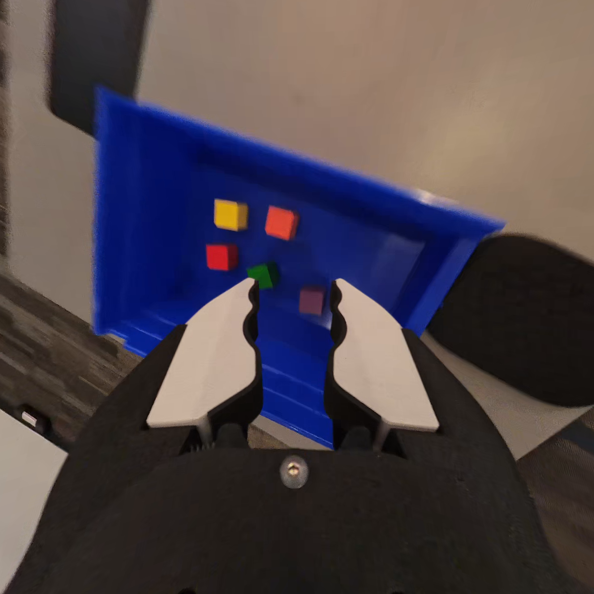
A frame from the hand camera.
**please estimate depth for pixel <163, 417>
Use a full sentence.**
Pixel <163, 417> has a depth from the camera of 2.5 in.

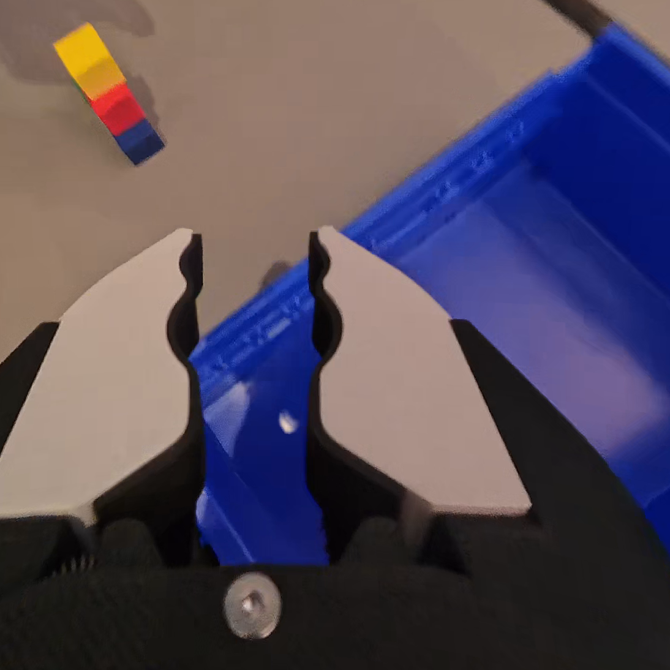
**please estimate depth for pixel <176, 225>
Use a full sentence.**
Pixel <176, 225> has a depth from the camera of 12.3 in.

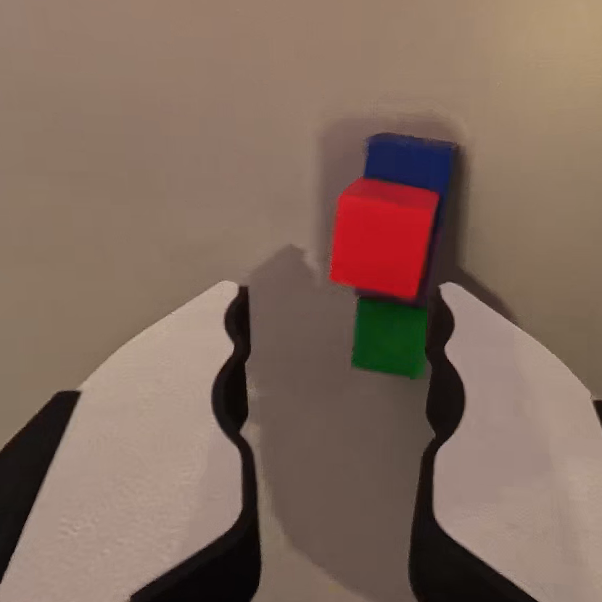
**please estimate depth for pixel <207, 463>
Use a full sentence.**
Pixel <207, 463> has a depth from the camera of 3.2 in.

